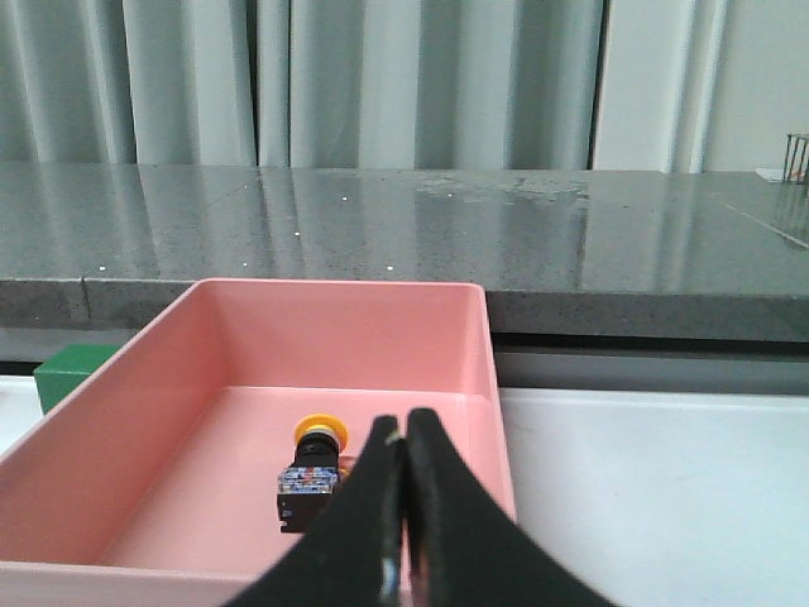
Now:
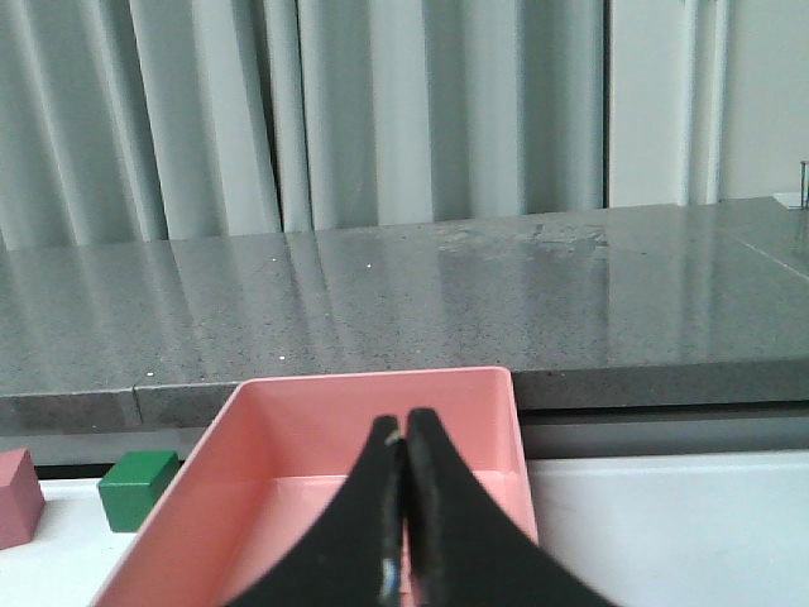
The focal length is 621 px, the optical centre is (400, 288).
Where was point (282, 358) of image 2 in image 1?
[245, 265]
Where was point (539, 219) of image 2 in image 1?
[522, 174]
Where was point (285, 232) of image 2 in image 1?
[259, 165]
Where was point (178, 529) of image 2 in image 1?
[117, 405]
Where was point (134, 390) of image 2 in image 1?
[83, 281]
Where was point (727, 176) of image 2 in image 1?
[712, 147]
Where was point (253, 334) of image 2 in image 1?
[217, 244]
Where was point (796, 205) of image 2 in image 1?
[778, 179]
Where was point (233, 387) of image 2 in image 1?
[188, 286]
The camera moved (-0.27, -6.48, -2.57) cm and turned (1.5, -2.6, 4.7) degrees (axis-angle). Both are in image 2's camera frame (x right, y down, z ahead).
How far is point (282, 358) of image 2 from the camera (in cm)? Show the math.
Same point in image 1: (245, 265)
Lens distortion: small
Without the rotation = (245, 265) rotated by (-1.5, 2.6, -4.7) degrees = (274, 293)
Parallax in y = 293 - 358 = -65 px
Pixels from centre = 293 - 288 = 5 px
Depth = (focal length * move down - pixels from centre * move ahead) / parallax = (621 * (-6.48) - 5 * (-2.57)) / (-65) = (-4024.08 - (-12.85)) / (-65) = -4011.23 / (-65) = 61.7 cm
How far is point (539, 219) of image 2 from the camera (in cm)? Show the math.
Same point in image 1: (522, 174)
Lens distortion: small
Without the rotation = (522, 174) rotated by (-1.5, 2.6, -4.7) degrees = (542, 179)
Parallax in y = 179 - 219 = -40 px
Pixels from centre = 179 - 288 = -109 px
Depth = (focal length * move down - pixels from centre * move ahead) / parallax = (621 * (-6.48) - (-109) * (-2.57)) / (-40) = (-4024.08 - 280.13) / (-40) = -4304.21 / (-40) = 107.6 cm
